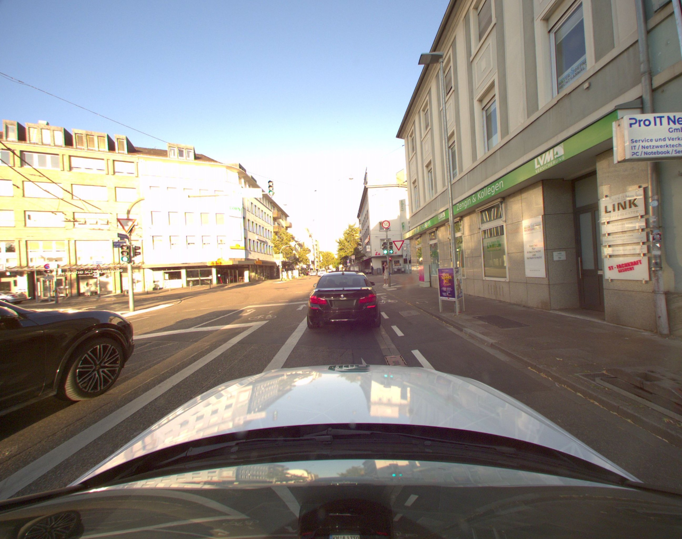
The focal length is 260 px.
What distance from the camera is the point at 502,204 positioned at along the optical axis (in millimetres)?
7942

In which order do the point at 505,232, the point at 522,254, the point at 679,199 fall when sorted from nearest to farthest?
the point at 679,199 → the point at 522,254 → the point at 505,232

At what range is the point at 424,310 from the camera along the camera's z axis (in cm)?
804

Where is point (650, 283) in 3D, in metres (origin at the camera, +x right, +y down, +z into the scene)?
(4.91, 0.25, 4.11)

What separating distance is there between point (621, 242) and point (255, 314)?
973 centimetres

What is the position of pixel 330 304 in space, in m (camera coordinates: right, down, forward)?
(-0.35, 0.82, 5.86)

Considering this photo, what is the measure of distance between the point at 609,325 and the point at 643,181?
2.53 metres

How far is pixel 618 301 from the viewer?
4759 millimetres

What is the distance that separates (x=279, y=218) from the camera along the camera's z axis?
55.5 meters

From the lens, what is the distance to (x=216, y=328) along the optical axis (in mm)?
7102

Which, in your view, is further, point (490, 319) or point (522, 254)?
point (522, 254)

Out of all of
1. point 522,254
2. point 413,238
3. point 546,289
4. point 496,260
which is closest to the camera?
point 546,289

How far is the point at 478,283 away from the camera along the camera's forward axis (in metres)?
9.74

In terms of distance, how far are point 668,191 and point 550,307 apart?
3.25 m

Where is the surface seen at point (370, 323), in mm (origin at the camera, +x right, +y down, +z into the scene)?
(594, 1337, 6249)

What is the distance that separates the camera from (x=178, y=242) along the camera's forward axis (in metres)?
32.7

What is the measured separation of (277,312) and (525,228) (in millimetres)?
8301

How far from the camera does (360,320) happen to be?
5.80 meters

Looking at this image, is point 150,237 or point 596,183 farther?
point 150,237

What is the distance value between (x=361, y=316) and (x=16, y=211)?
41273mm

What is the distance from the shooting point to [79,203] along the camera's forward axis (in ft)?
94.8

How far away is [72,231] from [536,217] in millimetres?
41945

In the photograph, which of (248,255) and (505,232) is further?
(248,255)
